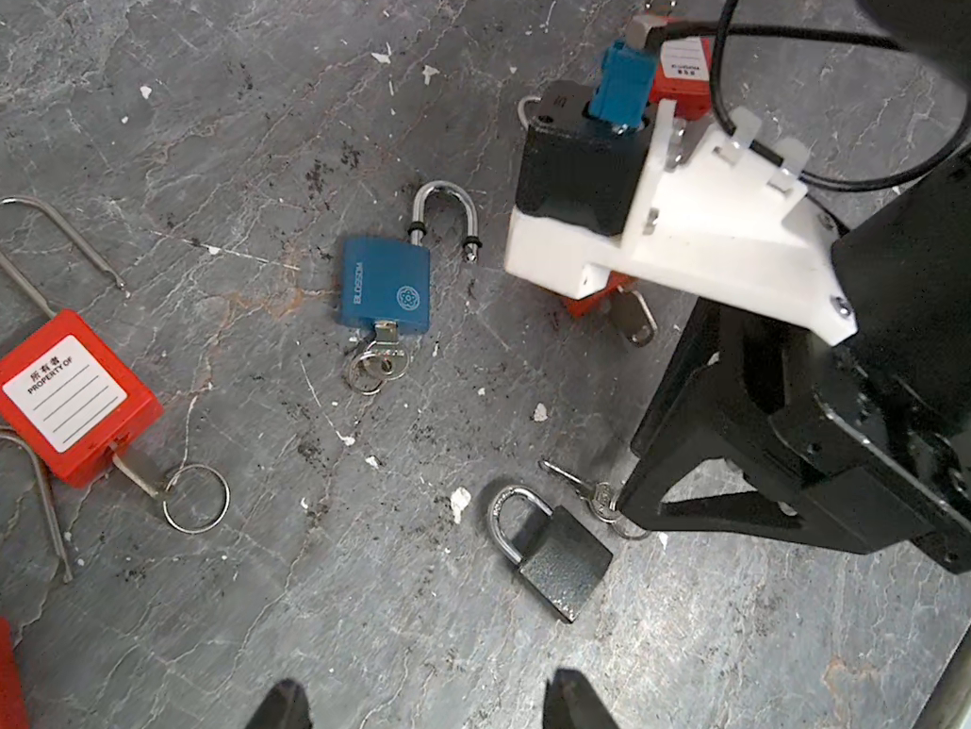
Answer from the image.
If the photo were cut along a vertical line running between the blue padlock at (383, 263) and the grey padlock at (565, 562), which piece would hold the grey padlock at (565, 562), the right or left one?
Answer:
right
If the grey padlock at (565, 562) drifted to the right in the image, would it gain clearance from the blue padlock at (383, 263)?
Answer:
yes
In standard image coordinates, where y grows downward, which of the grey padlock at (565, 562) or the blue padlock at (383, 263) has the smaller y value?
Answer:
the blue padlock
